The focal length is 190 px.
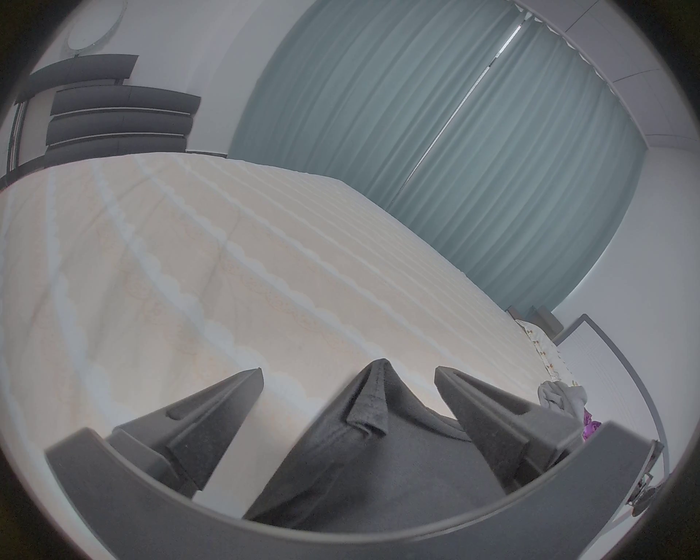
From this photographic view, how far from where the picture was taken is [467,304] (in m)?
0.527

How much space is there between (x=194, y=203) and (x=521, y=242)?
1.752 meters

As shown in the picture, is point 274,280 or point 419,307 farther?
point 419,307

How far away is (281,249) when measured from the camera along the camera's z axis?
21.7 centimetres

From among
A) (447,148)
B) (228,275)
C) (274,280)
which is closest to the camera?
(228,275)

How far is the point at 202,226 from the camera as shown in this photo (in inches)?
6.66

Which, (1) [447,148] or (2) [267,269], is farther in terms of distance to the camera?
(1) [447,148]

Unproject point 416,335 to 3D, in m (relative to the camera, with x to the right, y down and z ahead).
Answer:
(0.090, 0.074, 0.238)

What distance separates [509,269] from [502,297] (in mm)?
251

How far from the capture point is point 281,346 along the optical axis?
0.425ft

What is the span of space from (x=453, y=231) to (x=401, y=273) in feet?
3.667

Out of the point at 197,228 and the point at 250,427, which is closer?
the point at 250,427

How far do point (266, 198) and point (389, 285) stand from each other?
0.261 metres

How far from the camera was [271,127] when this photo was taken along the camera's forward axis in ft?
4.202

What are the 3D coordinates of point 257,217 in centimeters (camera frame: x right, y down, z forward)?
(-12.7, -8.7, 24.2)

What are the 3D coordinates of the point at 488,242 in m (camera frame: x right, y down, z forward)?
(1.025, -0.273, 1.182)

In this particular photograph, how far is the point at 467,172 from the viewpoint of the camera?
1.045 meters

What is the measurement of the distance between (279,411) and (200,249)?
153 mm

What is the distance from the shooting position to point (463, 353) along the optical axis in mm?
276

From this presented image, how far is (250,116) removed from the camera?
50.24 inches

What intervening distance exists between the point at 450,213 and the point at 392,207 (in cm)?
41.4

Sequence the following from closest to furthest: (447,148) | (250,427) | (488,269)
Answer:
(250,427) → (447,148) → (488,269)

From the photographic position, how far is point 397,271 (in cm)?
37.5
